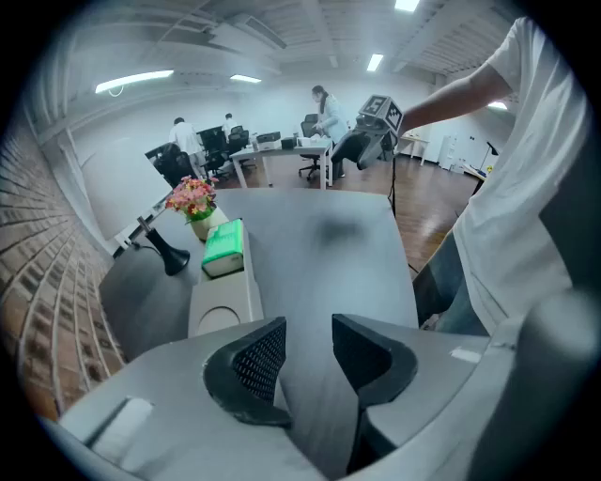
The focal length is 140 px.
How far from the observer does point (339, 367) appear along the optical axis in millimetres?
180

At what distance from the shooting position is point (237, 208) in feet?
1.811

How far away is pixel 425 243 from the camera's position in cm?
139.1

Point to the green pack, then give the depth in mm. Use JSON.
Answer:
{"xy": [223, 247], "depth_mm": 292}

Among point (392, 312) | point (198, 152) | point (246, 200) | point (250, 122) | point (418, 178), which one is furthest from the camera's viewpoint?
point (250, 122)

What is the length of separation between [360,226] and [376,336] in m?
0.381

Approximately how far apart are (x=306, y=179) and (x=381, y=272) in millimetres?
2670

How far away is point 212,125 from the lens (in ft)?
8.737

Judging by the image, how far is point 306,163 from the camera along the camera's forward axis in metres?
3.357

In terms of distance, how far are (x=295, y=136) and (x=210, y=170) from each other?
8.766 feet

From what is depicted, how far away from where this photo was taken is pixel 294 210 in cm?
49.3

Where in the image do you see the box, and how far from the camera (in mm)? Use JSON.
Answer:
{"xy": [225, 299], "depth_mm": 212}

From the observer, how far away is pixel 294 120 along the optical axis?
3.394 m

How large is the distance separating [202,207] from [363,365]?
17.06 inches

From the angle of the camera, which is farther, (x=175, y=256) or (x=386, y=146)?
(x=175, y=256)

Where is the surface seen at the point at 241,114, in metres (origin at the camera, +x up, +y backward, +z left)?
(3.772, -3.169, 1.816)

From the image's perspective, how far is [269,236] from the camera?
1.352ft

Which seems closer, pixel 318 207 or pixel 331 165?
pixel 318 207

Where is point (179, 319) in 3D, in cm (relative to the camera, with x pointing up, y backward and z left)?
(-18.3, -24.1, 28.5)
